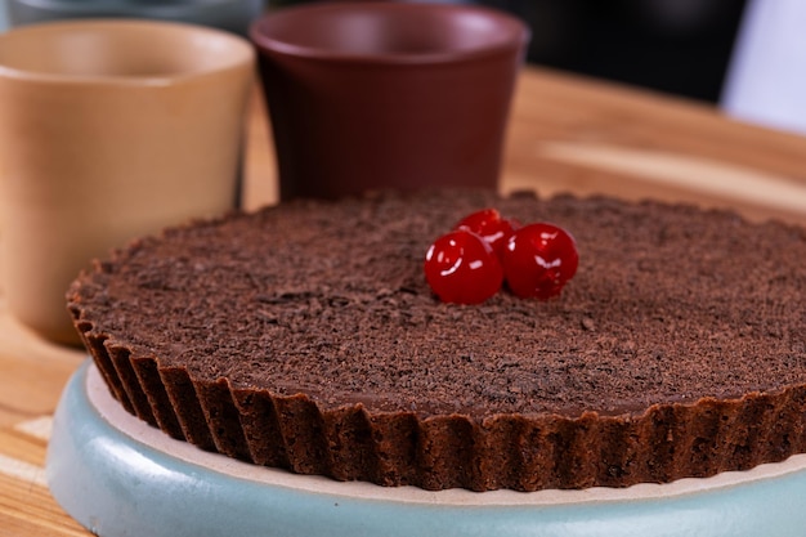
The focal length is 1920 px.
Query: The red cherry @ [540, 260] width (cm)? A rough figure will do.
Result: 2 cm
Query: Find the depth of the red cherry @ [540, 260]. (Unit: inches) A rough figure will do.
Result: 20 in
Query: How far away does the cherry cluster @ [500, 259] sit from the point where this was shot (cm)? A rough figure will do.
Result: 52 cm
